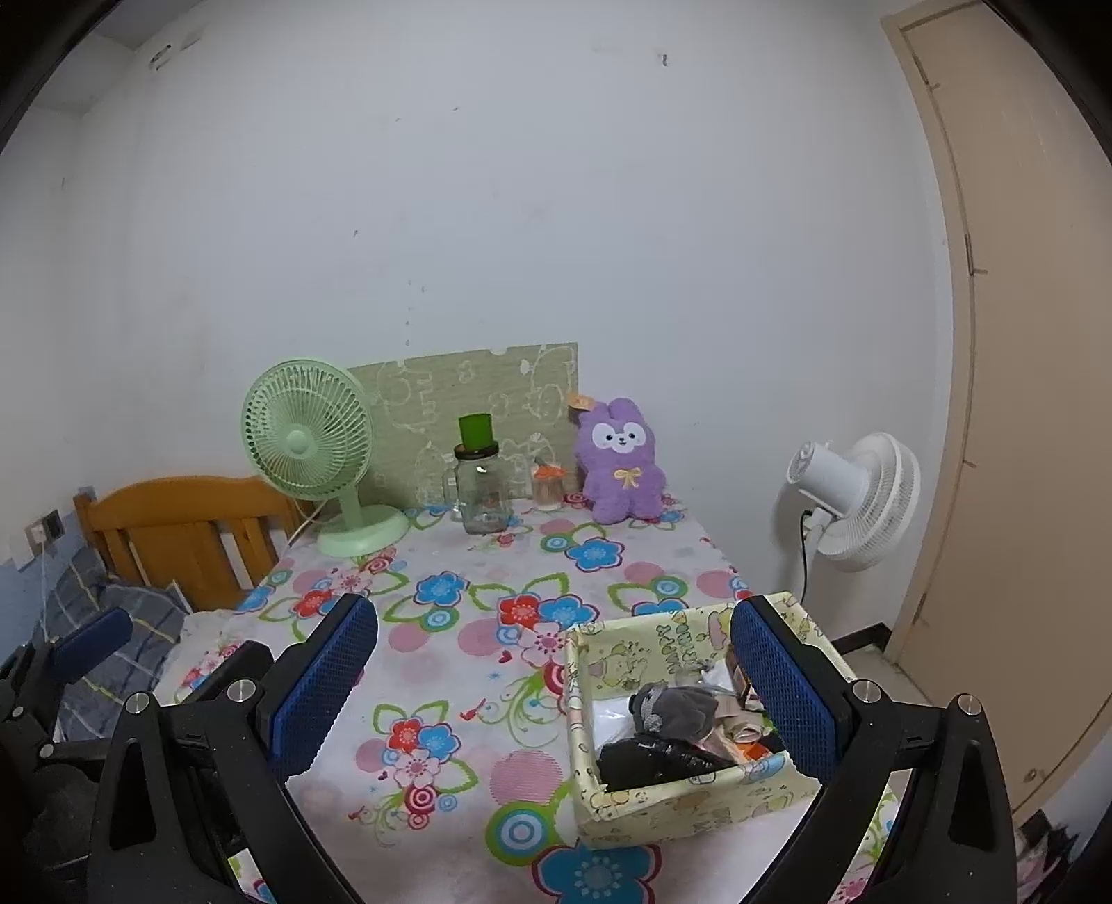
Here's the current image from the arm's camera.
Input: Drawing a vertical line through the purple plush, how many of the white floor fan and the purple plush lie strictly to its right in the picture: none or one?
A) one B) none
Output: A
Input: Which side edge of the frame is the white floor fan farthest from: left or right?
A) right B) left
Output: B
